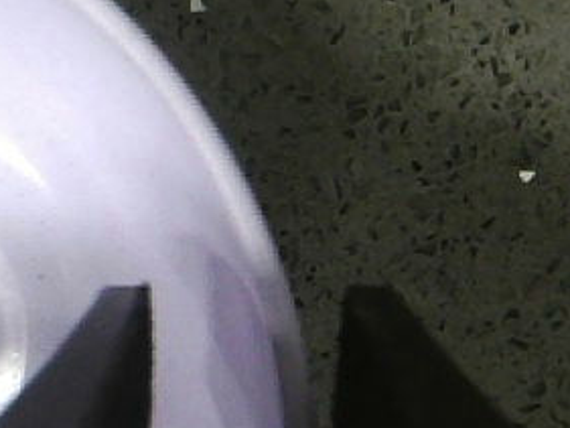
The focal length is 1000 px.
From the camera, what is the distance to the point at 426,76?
15.9 cm

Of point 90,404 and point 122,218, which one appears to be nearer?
point 90,404

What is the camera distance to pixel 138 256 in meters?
0.13

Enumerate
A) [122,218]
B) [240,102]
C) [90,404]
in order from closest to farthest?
[90,404] → [122,218] → [240,102]

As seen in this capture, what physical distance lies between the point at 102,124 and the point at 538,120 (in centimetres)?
7.3

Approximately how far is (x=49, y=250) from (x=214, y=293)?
3.9 cm

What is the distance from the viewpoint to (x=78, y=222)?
14.0 cm

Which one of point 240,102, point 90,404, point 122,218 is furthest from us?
point 240,102

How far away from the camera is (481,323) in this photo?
6.47 inches

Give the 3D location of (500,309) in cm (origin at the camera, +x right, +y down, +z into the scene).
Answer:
(3.4, 1.5, 16.4)

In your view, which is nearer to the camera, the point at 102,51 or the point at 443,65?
the point at 102,51

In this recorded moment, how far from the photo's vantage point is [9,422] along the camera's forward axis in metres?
0.09

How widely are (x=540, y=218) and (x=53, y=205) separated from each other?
3.00 inches

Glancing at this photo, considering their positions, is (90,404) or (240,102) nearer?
(90,404)

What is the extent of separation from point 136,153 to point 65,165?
0.065ft

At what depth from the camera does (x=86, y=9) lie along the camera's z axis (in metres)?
0.10

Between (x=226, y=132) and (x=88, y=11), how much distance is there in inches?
2.32

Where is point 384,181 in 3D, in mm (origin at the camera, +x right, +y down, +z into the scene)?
(16, -5, 160)

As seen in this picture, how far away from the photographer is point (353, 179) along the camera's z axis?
0.16m

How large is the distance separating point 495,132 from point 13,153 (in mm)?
75

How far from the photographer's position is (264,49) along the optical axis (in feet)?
0.51

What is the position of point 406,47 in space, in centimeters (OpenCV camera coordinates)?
(1.9, -2.6, 15.8)

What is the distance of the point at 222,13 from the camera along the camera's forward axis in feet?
0.51
